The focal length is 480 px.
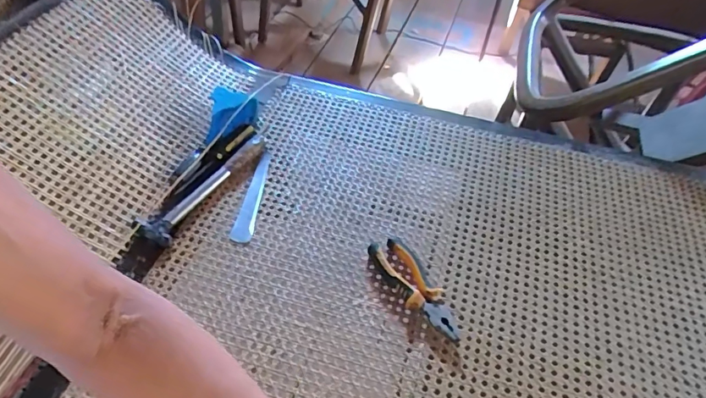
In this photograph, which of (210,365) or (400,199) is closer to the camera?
(210,365)

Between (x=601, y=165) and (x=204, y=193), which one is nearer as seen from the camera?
(x=204, y=193)

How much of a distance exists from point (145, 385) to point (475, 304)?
409mm

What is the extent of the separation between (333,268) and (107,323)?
338 millimetres

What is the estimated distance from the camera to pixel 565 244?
0.688 metres

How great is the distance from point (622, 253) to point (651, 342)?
0.139 metres

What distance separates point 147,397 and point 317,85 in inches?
26.84

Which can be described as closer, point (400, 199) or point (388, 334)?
point (388, 334)

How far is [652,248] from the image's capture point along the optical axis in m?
0.700

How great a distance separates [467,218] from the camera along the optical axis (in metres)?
0.707

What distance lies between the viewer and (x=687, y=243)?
715mm

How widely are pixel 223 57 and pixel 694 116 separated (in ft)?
3.564

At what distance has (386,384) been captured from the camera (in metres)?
0.535

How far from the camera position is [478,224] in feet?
2.300

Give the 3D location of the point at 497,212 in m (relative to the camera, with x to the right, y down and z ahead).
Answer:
(0.217, 0.021, 0.723)

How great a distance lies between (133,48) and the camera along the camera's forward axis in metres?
0.825

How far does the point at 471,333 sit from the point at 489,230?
0.556 ft

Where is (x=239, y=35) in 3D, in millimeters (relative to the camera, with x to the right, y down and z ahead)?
(-574, -827, 2446)

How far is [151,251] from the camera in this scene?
63.0cm

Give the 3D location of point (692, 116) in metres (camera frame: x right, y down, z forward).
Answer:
(0.806, -0.196, 1.146)

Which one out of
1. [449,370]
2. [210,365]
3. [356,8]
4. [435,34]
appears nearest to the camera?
[210,365]

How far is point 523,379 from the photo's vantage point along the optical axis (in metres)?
0.549

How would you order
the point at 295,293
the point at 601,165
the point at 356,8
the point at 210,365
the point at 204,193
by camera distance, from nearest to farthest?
the point at 210,365
the point at 295,293
the point at 204,193
the point at 601,165
the point at 356,8
